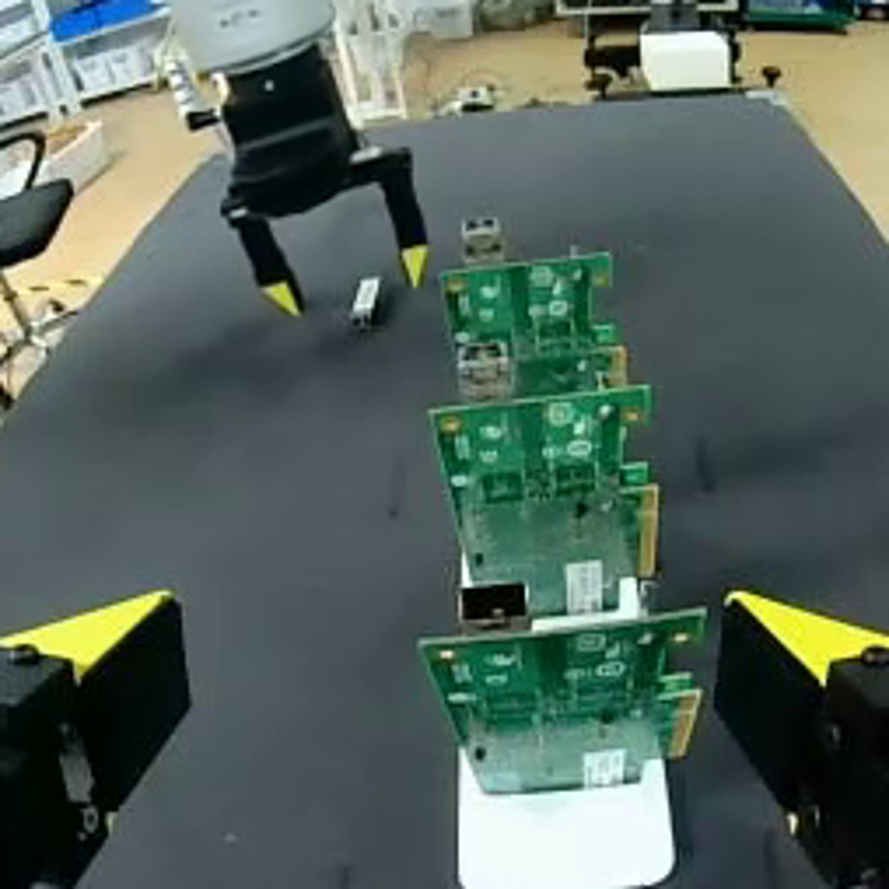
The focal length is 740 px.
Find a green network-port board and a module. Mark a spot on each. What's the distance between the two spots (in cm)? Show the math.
Green network-port board: pixel (530, 309), depth ≈ 28.4 cm
Module: pixel (551, 502), depth ≈ 24.0 cm
Difference in the image plane ≈ 6.6 cm
Depth difference = 28.4 - 24.0 = 4.4 cm
Straight-line distance = √(difference in the image plane² + depth difference²) = √(6.6² + 4.4²) = 7.9 cm
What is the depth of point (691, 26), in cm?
232.6
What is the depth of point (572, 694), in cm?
17.3
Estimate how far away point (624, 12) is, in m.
2.991
